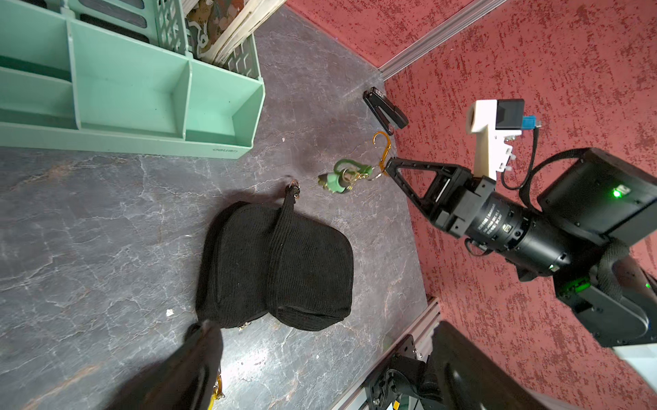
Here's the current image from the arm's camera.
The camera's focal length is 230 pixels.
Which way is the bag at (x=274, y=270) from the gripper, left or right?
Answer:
Left
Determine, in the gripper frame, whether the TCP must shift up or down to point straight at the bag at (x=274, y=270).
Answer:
Down
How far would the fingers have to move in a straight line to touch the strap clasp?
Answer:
Approximately 12.3 inches
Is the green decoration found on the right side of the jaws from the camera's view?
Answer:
Yes
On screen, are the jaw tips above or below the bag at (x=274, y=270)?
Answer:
Below
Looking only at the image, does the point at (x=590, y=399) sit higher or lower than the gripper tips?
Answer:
Lower
